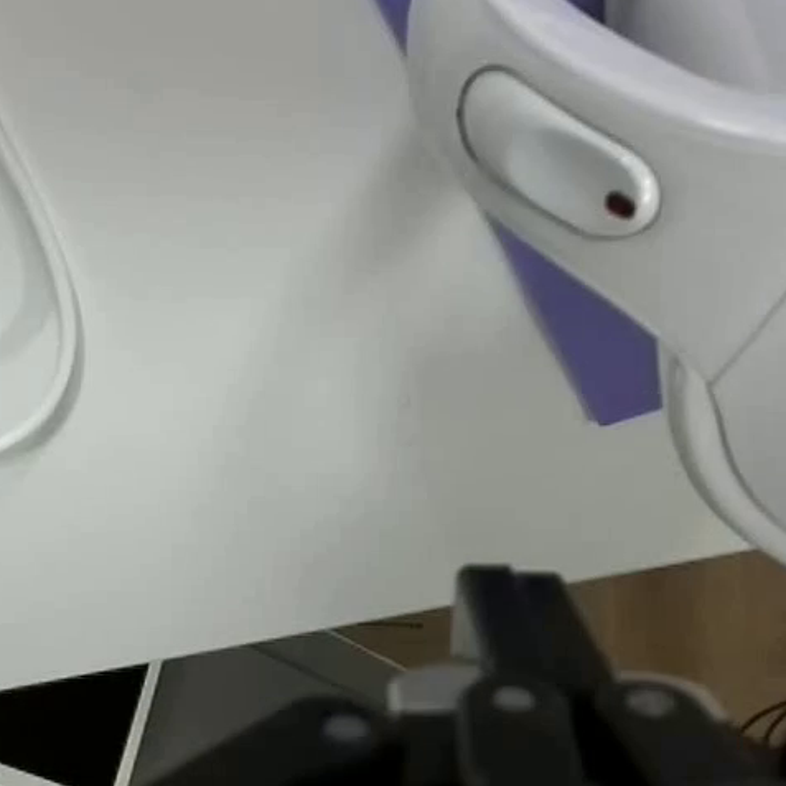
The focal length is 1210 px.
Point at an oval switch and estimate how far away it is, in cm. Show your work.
Location: (547, 149)
Edges: (462, 103), (650, 222)
Apparent span = √((650 - 462)² + (222 - 103)²) = 222 px
True span ≈ 3.9 cm
Distance from the camera = focal length × true span / apparent span = 1210 × 3.9 / 222 = 21.3 cm
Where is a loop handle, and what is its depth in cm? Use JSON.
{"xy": [450, 45], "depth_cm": 21.3}
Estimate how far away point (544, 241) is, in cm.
21.0
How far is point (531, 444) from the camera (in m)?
0.467
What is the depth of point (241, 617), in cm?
56.7
